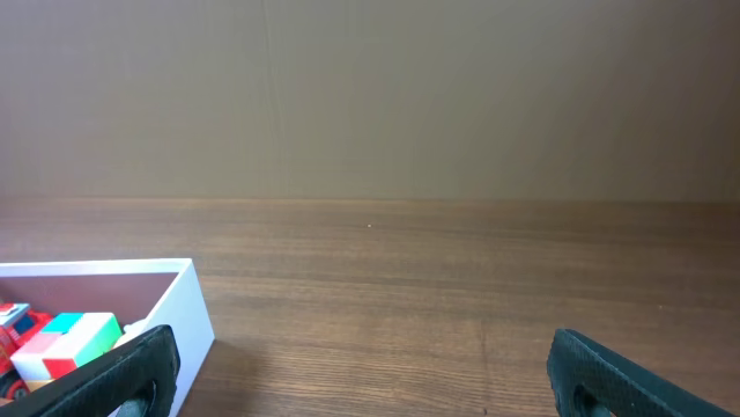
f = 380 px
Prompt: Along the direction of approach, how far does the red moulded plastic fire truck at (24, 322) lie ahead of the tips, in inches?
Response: 6.5

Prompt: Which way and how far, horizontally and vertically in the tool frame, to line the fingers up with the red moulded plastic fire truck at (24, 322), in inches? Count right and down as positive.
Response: -11.1, 5.6

